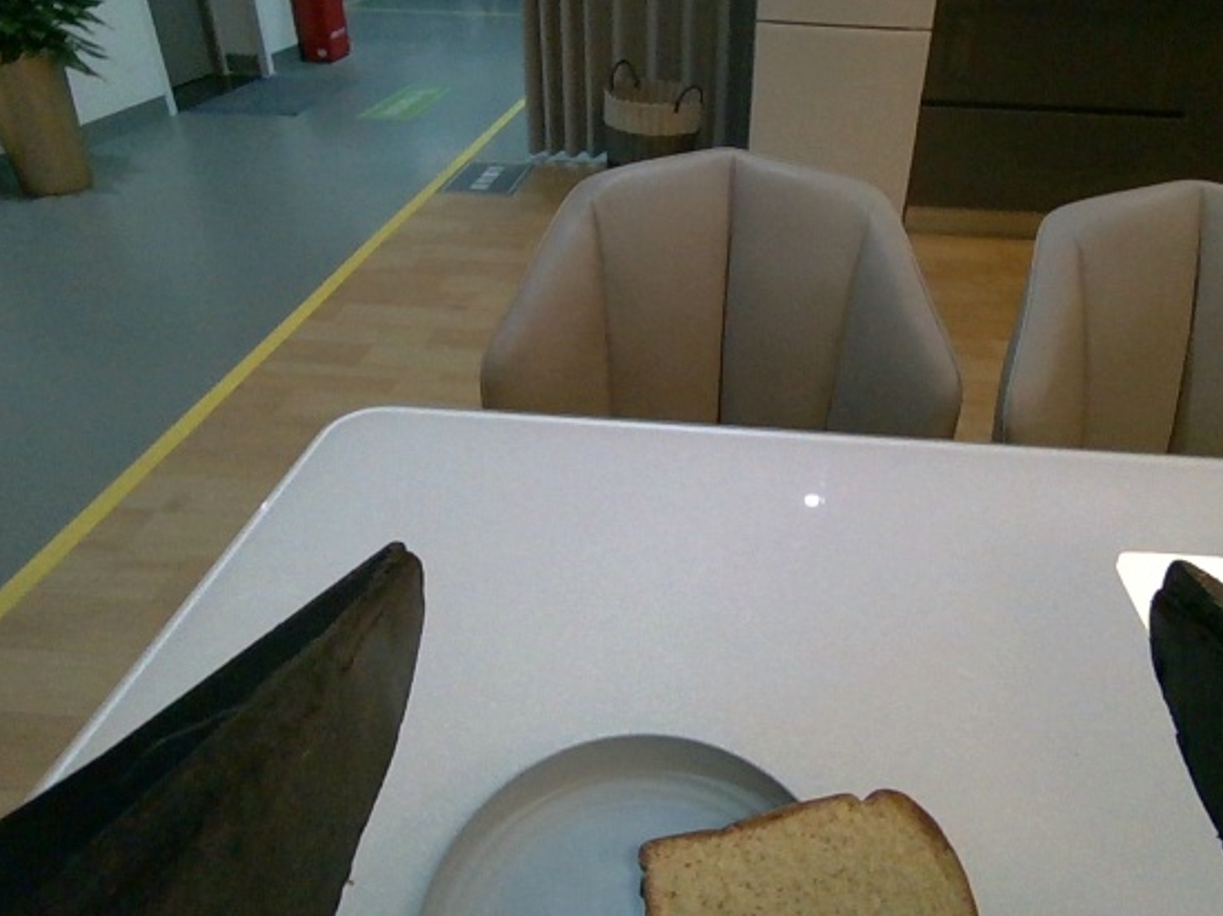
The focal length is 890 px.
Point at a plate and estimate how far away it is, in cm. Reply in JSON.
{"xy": [552, 843], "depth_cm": 43.0}
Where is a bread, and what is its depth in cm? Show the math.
Location: (839, 854)
Endpoints: (641, 852), (952, 852)
Apparent size = 952 - 641 = 311 px
Actual size ≈ 14.0 cm
Distance = focal length * actual size / apparent size = 890 * 14.0 / 311 = 40.1 cm
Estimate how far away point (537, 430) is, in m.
0.808
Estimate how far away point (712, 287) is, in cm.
91.7
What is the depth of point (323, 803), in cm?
7.9
